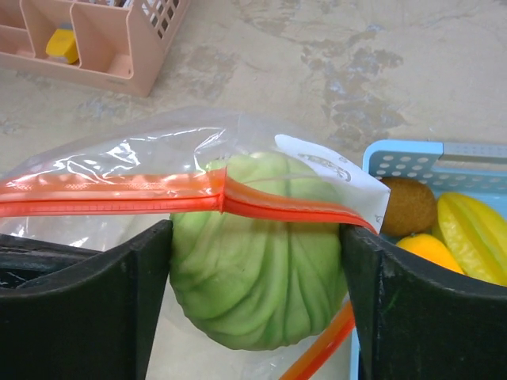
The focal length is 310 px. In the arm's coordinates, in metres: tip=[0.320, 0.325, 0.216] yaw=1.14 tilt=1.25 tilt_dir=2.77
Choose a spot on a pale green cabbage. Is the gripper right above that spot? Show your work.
Pale green cabbage: pixel (259, 284)
Going straight down, the gripper lands at: (256, 227)
Error right in the picture ≈ 0.005 m
Error up in the picture ≈ -0.028 m
Picture right, in the arm's axes = (cos(yaw), sin(yaw)) = (cos(1.14), sin(1.14)) = (0.418, 0.909)
Picture up, in the arm's axes = (-sin(yaw), cos(yaw)) = (-0.909, 0.418)
Move = error right × picture right + error up × picture up = 0.005 × (0.418, 0.909) + (-0.028) × (-0.909, 0.418) = (0.028, -0.007) m
Goal = tip + move = (0.320, 0.325) + (0.028, -0.007) = (0.348, 0.318) m
Length of the move = √(0.028² + (-0.007)²) = 0.029 m
Lined up (within 0.02 m)? 0.029 ≥ 0.02, so no
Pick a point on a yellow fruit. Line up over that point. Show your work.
Yellow fruit: pixel (425, 245)
Going straight down, the gripper lands at: (256, 227)
Error right in the picture ≈ 0.124 m
Error up in the picture ≈ 0.014 m (measured in the arm's xy plane; from this camera angle, the point appears below the landing spot)
Picture right, in the arm's axes = (cos(yaw), sin(yaw)) = (cos(1.14), sin(1.14)) = (0.418, 0.909)
Picture up, in the arm's axes = (-sin(yaw), cos(yaw)) = (-0.909, 0.418)
Move = error right × picture right + error up × picture up = 0.124 × (0.418, 0.909) + 0.014 × (-0.909, 0.418) = (0.039, 0.119) m
Goal = tip + move = (0.320, 0.325) + (0.039, 0.119) = (0.359, 0.444) m
Length of the move = √(0.039² + 0.119²) = 0.125 m
Lined up to begin with (within 0.02 m)? 0.125 ≥ 0.02, so no
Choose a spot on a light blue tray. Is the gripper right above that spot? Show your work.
Light blue tray: pixel (470, 169)
Going straight down, the gripper lands at: (256, 227)
Error right in the picture ≈ 0.173 m
Error up in the picture ≈ 0.081 m
Picture right, in the arm's axes = (cos(yaw), sin(yaw)) = (cos(1.14), sin(1.14)) = (0.418, 0.909)
Picture up, in the arm's axes = (-sin(yaw), cos(yaw)) = (-0.909, 0.418)
Move = error right × picture right + error up × picture up = 0.173 × (0.418, 0.909) + 0.081 × (-0.909, 0.418) = (-0.001, 0.191) m
Goal = tip + move = (0.320, 0.325) + (-0.001, 0.191) = (0.319, 0.516) m
Length of the move = √((-0.001)² + 0.191²) = 0.191 m
Lined up (within 0.02 m)? 0.191 ≥ 0.02, so no
